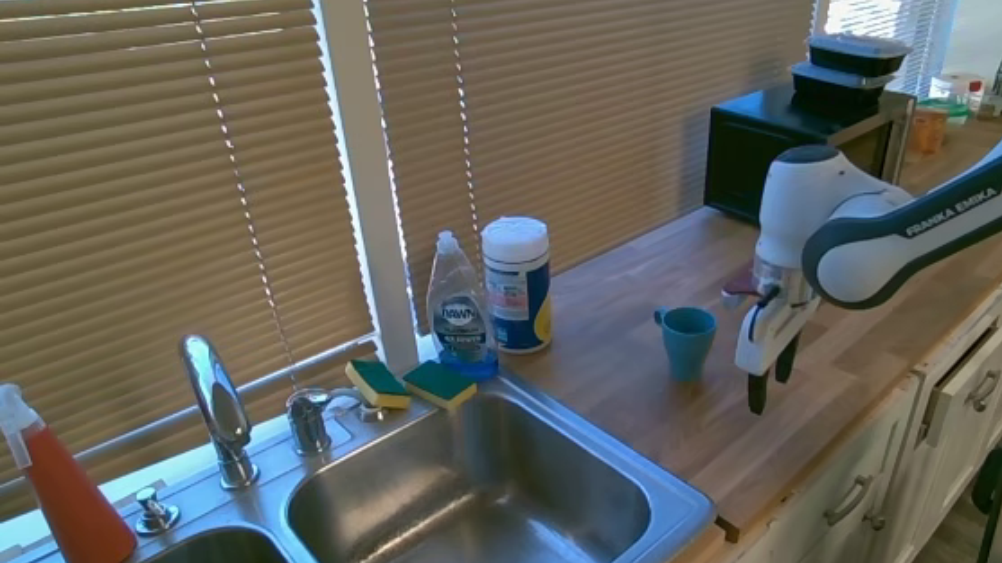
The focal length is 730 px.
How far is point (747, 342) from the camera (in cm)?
86.6
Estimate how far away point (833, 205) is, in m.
0.817
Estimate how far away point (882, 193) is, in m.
0.791
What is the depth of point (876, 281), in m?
0.721
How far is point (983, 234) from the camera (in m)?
0.671
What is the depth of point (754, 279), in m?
0.901
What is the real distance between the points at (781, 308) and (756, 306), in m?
0.045
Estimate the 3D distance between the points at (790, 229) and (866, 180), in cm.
9.5
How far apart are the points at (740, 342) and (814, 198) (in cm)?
18.8
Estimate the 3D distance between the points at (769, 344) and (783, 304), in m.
0.052
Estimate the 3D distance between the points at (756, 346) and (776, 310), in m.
0.050
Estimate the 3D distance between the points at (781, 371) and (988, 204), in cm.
41.8
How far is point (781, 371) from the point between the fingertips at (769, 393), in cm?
4.2
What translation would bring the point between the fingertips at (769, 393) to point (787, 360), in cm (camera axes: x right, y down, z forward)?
2.7, -4.4, 0.8
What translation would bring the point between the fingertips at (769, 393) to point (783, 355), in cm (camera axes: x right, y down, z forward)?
2.2, -5.2, 0.8
